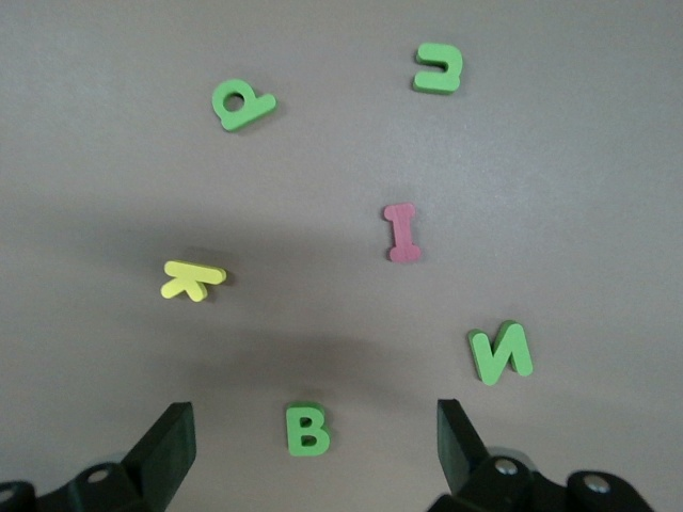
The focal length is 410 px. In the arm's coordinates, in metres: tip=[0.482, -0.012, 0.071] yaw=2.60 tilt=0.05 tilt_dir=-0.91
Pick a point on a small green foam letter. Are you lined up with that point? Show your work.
Small green foam letter: pixel (510, 347)
Where the gripper would land: (330, 345)
Offset right in the image: about 0.102 m
Offset up in the image: about 0.001 m
Image right, in the arm's axes = (cos(yaw), sin(yaw)) = (cos(2.60), sin(2.60)) = (-0.857, 0.516)
Image up, in the arm's axes = (-sin(yaw), cos(yaw)) = (-0.516, -0.857)
Move = offset right * image right + offset up * image up = 0.102 * (-0.857, 0.516) + 0.001 * (-0.516, -0.857) = (-0.088, 0.052) m
New position = tip + move = (0.482, -0.012) + (-0.088, 0.052) = (0.394, 0.040) m
Distance to move = sqrt((-0.088)^2 + 0.052^2) = 0.102 m
Lined up (within 0.02 m)? 0.102 >= 0.02, so no
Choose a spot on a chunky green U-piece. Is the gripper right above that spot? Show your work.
Chunky green U-piece: pixel (444, 56)
Where the gripper would land: (330, 345)
Offset right in the image: about 0.065 m
Offset up in the image: about 0.160 m
Image right, in the arm's axes = (cos(yaw), sin(yaw)) = (cos(2.60), sin(2.60)) = (-0.857, 0.516)
Image up, in the arm's axes = (-sin(yaw), cos(yaw)) = (-0.516, -0.857)
Move = offset right * image right + offset up * image up = 0.065 * (-0.857, 0.516) + 0.160 * (-0.516, -0.857) = (-0.138, -0.104) m
New position = tip + move = (0.482, -0.012) + (-0.138, -0.104) = (0.344, -0.116) m
Distance to move = sqrt((-0.138)^2 + (-0.104)^2) = 0.173 m
Lined up (within 0.02 m)? 0.173 >= 0.02, so no
